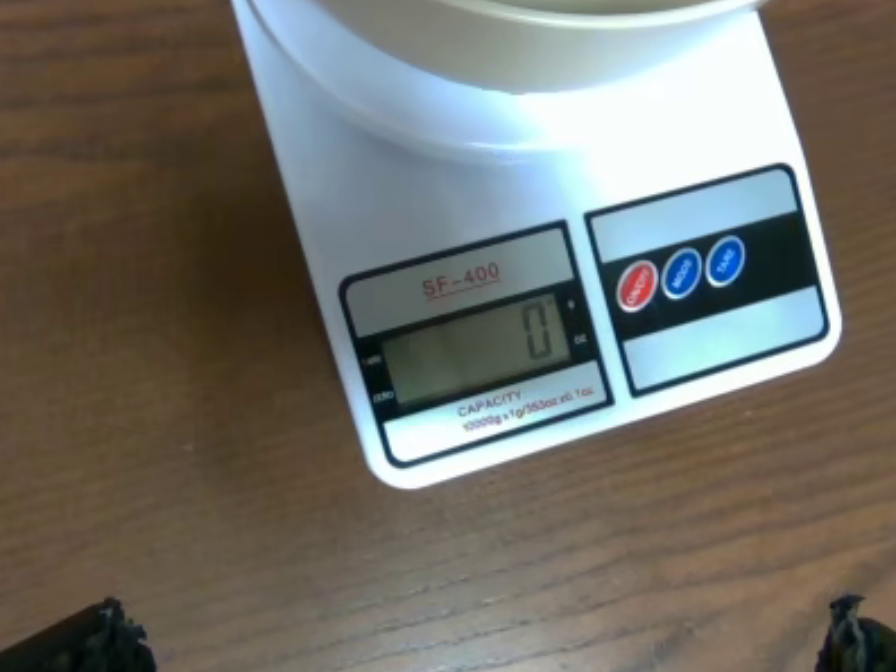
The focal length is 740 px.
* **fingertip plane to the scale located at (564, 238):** 14 centimetres
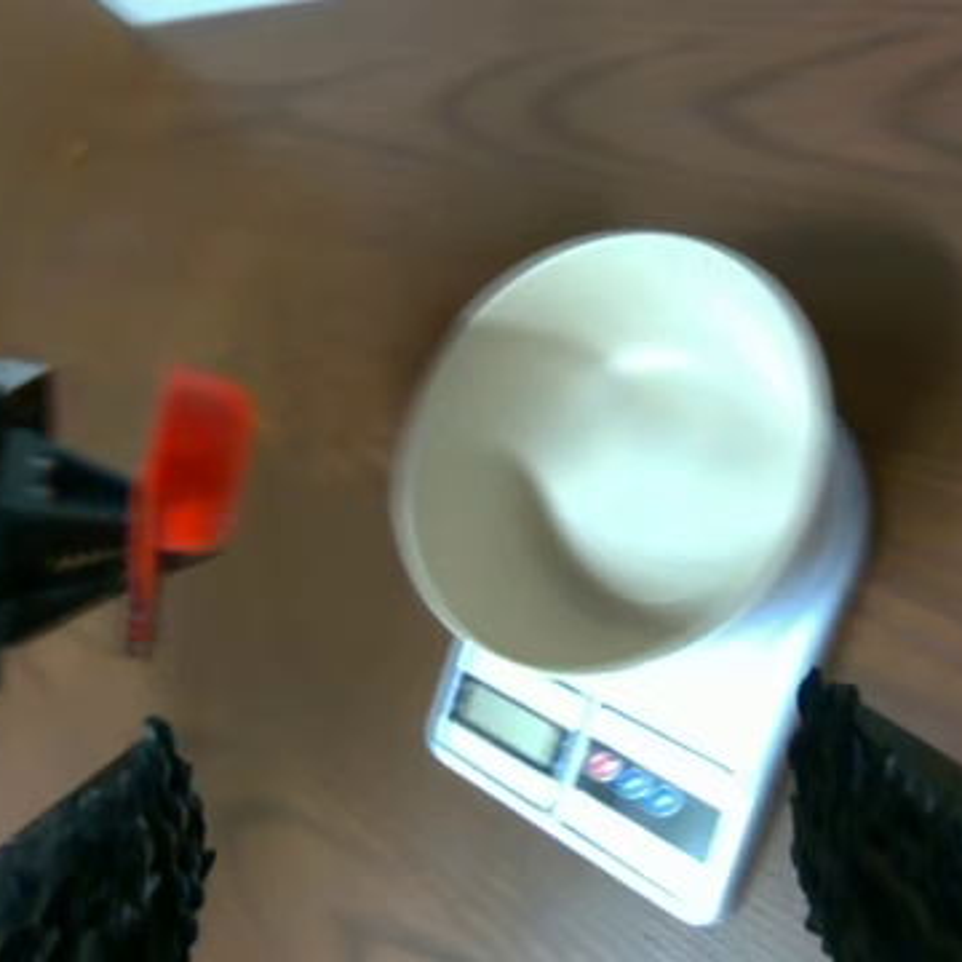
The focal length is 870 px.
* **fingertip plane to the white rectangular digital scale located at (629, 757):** 20 centimetres
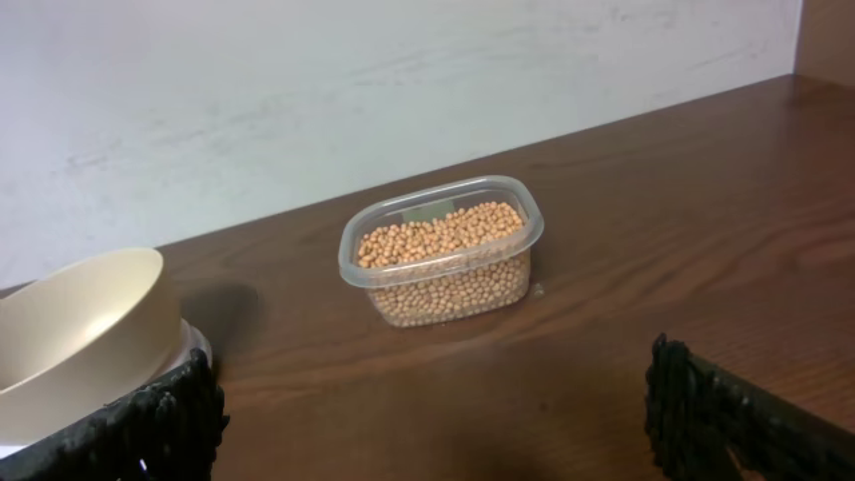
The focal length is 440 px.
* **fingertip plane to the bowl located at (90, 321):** 25 centimetres
